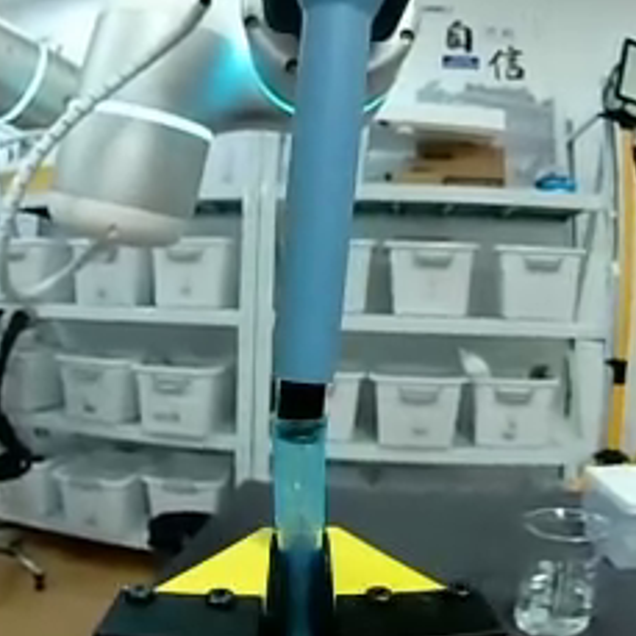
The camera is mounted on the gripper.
Swinging the camera right or left would put the white box located at 431,270 farther from the centre of view. Which is it? Answer: left
If the image were flipped top to bottom before planning, on which side, left or right, would the white box located at 431,270 appear? Answer: right
